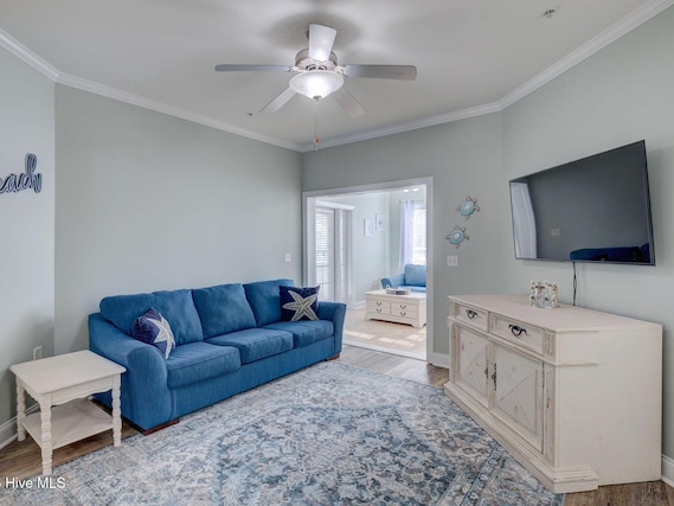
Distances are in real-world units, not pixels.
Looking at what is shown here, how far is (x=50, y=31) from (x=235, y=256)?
259 cm

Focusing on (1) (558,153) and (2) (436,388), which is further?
(2) (436,388)

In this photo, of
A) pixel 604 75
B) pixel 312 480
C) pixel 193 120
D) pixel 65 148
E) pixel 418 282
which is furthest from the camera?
pixel 418 282

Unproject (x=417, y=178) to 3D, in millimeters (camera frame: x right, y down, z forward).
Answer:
(927, -858, 4200)

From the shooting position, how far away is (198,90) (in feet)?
10.8

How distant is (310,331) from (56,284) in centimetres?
226

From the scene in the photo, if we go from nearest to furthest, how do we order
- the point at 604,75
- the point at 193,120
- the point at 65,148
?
the point at 604,75
the point at 65,148
the point at 193,120

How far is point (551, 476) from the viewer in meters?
1.96

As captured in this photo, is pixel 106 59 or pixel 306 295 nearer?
pixel 106 59

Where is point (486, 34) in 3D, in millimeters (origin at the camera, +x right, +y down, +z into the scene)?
(989, -1444, 2421)

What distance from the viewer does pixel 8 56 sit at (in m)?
2.47

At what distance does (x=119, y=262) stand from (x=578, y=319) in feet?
12.0

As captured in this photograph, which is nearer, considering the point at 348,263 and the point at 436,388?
the point at 436,388

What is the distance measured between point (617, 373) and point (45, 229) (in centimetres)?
396

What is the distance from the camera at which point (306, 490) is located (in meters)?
1.99

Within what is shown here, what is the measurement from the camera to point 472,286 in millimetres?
3858

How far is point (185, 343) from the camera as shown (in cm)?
329

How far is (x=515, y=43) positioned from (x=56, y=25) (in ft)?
9.87

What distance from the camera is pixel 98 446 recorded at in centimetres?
242

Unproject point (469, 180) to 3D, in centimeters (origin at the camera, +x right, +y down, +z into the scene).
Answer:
(140, -76, 386)

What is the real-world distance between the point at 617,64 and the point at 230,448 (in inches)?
140

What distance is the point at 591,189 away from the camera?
2411 millimetres

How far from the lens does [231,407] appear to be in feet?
9.93
